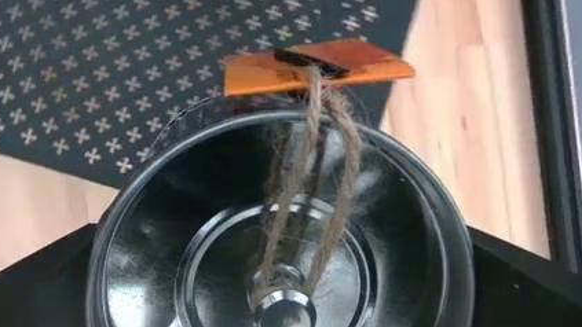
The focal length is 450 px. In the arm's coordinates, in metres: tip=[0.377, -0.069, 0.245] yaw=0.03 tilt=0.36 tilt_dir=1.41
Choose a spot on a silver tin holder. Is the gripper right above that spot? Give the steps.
Silver tin holder: pixel (281, 271)
Going straight down, the gripper lands at: (271, 237)
Gap right in the image ~ -0.002 m
Gap up in the image ~ -0.003 m
Image right, in the arm's axes = (cos(yaw), sin(yaw)) = (cos(0.03), sin(0.03)) = (1.000, 0.030)
Image up, in the arm's axes = (-sin(yaw), cos(yaw)) = (-0.030, 1.000)
Move = gap right * image right + gap up * image up = -0.002 * (1.000, 0.030) + (-0.003) * (-0.030, 1.000) = (-0.002, -0.003) m
Goal = tip + move = (0.377, -0.069) + (-0.002, -0.003) = (0.375, -0.072) m
Distance to move = sqrt((-0.002)**2 + (-0.003)**2) = 0.004 m
Lined up (within 0.02 m)? 0.004 < 0.02, so yes
